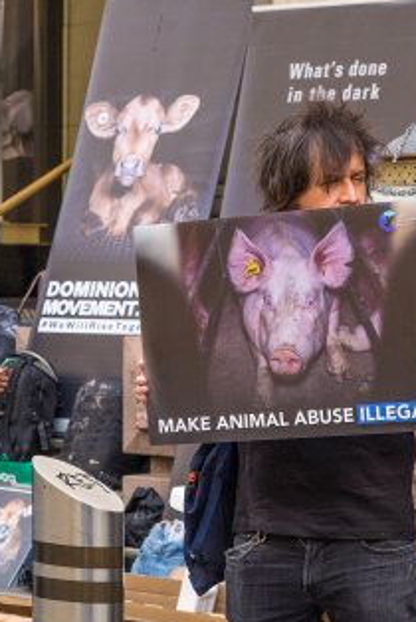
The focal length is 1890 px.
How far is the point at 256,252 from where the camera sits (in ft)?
14.5

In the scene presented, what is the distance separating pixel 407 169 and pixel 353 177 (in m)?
2.93

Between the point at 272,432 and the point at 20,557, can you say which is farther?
the point at 20,557

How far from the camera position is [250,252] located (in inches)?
174

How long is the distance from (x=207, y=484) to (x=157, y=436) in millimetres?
227

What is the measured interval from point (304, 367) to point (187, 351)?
1.02 ft

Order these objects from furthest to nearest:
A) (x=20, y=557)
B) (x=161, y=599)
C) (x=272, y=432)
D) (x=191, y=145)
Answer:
(x=191, y=145) → (x=20, y=557) → (x=161, y=599) → (x=272, y=432)

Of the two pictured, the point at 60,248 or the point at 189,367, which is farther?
the point at 60,248

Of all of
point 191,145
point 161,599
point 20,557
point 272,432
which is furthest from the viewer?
point 191,145

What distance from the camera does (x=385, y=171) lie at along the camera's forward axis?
7338 millimetres

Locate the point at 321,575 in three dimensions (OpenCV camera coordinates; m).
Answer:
(0.26, 0.60, 4.29)

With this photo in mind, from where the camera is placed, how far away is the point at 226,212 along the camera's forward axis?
938 cm

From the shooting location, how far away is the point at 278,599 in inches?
172

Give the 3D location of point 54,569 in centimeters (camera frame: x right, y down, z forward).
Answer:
(-40, 66, 485)

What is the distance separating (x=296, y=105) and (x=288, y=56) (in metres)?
0.27

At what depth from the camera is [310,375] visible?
432 centimetres

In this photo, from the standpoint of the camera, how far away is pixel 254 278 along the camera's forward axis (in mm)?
4411

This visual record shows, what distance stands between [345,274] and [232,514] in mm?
702

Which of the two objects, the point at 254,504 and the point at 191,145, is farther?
the point at 191,145

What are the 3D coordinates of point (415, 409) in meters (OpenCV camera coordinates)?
(0.47, 0.22, 4.24)

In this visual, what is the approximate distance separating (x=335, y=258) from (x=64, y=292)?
18.4 ft

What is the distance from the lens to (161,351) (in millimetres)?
4523

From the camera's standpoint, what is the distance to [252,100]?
9588mm
